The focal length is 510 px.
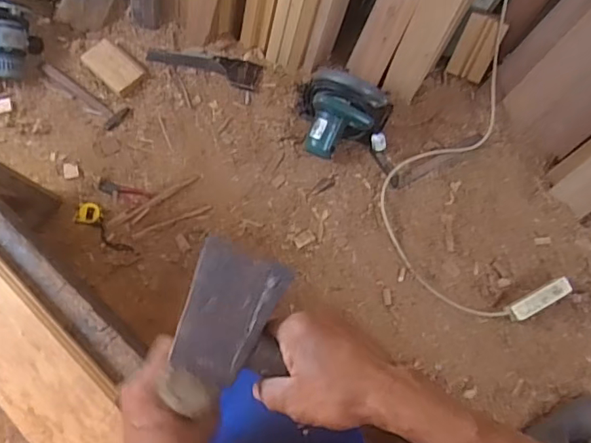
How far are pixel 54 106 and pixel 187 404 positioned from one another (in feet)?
4.150

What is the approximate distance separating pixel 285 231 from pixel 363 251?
0.211m

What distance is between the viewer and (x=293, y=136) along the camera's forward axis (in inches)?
55.47

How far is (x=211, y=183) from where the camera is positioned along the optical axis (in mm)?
1393

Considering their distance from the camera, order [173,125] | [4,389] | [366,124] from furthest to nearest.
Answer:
1. [173,125]
2. [366,124]
3. [4,389]

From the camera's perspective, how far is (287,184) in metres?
1.371

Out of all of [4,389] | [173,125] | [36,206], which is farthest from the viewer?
[173,125]

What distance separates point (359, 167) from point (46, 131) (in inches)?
34.58

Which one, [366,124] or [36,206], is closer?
[36,206]

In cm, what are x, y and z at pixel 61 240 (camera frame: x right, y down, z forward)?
(-61.1, 5.0, 131.2)

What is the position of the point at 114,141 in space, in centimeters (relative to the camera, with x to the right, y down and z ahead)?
(-50.9, -22.6, 141.5)

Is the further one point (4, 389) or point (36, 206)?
point (36, 206)

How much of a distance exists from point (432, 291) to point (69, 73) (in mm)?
1180

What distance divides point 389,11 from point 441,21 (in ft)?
0.473

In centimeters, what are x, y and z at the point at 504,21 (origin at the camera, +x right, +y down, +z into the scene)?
(54.8, -52.5, 135.1)

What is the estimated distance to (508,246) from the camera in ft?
4.304

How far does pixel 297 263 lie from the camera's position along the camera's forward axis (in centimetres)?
132.4

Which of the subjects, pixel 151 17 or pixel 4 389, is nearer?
pixel 4 389

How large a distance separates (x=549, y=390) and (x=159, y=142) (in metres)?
1.192

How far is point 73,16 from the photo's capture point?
58.11 inches

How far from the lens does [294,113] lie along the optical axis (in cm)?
143.0

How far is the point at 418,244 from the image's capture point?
1312mm

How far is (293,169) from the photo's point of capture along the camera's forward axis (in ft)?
4.527
